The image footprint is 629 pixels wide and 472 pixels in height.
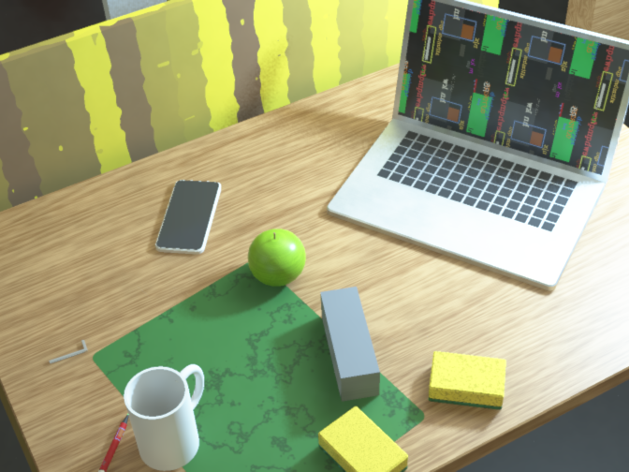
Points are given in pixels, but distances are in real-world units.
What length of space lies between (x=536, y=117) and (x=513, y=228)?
0.177 meters

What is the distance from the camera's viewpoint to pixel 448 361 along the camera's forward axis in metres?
1.236

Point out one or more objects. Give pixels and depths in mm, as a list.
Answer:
- block [350, 344]: 1237 mm
- sponge [467, 380]: 1215 mm
- phone [188, 217]: 1455 mm
- mug [170, 430]: 1126 mm

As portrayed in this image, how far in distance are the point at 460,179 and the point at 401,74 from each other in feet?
0.622

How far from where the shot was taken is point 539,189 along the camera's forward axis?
146.1 cm

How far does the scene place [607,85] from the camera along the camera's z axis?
4.606 feet

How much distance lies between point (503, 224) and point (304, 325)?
316 mm

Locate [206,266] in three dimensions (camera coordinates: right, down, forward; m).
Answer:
(-0.146, 0.041, 1.399)

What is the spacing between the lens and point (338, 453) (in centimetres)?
115.4

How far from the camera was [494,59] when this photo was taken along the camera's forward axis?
4.803ft

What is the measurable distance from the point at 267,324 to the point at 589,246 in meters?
0.449

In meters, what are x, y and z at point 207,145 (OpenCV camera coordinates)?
(-0.163, -0.137, 1.577)

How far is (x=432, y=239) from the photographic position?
1402 mm

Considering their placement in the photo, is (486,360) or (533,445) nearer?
(486,360)

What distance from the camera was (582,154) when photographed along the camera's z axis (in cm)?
146.5

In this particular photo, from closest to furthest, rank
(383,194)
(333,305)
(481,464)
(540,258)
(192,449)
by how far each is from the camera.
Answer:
(192,449)
(333,305)
(540,258)
(383,194)
(481,464)

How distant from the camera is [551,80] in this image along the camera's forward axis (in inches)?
56.60

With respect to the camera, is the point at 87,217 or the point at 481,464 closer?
the point at 87,217
